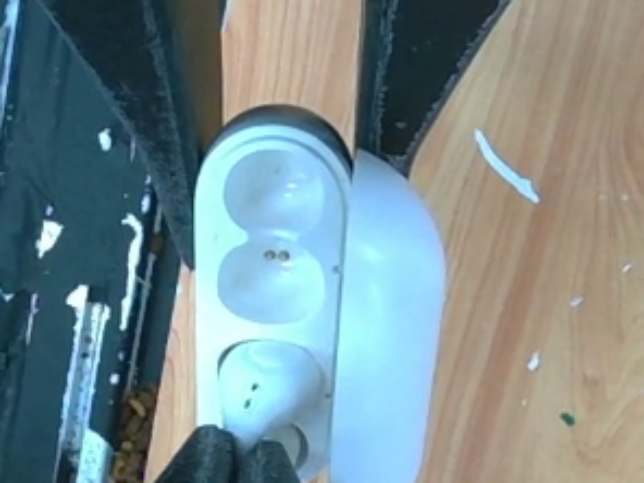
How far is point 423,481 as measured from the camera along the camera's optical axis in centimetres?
35.4

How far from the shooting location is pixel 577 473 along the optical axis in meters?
0.346

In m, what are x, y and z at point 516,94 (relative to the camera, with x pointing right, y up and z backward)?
(0.068, 0.050, -0.337)

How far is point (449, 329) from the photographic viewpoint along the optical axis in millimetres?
347

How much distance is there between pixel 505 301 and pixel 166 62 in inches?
9.52

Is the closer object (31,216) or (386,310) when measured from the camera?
(386,310)

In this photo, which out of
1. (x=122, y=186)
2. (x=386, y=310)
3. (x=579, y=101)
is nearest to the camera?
(x=386, y=310)

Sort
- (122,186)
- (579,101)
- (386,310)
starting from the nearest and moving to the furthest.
(386,310)
(579,101)
(122,186)

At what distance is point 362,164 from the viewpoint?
5.17 inches

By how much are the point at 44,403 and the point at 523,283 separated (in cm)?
19.4

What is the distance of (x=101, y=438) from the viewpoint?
1.208ft

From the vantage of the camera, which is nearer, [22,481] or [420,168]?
[420,168]

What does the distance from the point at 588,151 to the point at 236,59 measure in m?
0.130

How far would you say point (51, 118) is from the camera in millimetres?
357

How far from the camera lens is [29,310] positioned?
0.366m

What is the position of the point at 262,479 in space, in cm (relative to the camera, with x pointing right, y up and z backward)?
(-0.8, -3.1, -11.9)

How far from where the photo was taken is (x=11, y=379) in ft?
1.210

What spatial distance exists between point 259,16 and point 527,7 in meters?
0.094

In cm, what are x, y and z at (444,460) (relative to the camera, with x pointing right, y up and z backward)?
(4.7, -8.3, -35.2)

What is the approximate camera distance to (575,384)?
0.344 metres

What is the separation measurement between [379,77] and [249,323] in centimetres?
4.5

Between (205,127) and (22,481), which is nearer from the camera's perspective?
(205,127)

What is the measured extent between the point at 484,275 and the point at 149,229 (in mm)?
127
